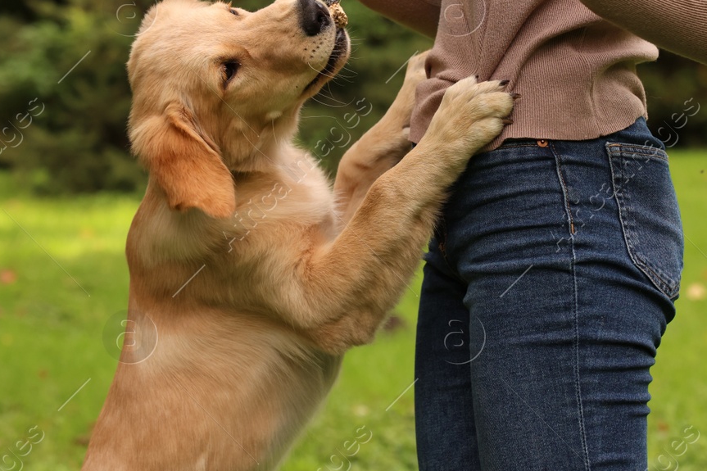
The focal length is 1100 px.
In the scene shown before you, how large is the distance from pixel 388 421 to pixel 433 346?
3.75 m

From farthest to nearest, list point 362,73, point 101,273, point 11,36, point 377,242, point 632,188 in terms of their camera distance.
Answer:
point 11,36 > point 362,73 > point 101,273 > point 377,242 > point 632,188

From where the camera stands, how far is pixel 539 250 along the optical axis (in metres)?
1.88

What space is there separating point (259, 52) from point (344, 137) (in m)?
6.59

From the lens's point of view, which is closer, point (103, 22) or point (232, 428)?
point (232, 428)

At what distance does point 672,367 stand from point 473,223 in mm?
4870

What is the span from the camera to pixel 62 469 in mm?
5383

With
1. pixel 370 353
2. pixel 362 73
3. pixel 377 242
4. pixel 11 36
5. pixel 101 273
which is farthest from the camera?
pixel 11 36

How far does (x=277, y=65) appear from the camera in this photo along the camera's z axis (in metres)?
2.78

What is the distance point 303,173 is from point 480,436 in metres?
1.20

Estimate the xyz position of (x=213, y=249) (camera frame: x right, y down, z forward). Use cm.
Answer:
(-35, 3, 275)

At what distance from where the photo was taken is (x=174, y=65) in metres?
2.90

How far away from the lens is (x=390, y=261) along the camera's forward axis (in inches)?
95.2

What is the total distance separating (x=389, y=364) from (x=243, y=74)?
406cm

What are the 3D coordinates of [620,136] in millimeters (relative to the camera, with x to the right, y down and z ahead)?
(462, -173, 1926)

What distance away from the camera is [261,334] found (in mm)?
2744

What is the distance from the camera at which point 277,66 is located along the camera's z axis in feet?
9.12

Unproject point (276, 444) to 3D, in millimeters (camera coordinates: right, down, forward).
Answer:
(-194, 522, 2780)

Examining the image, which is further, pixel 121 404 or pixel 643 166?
pixel 121 404

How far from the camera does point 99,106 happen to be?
40.1 ft

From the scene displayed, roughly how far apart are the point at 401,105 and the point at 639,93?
855 mm

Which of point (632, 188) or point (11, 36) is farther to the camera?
point (11, 36)

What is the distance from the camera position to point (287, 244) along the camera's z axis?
2676 millimetres
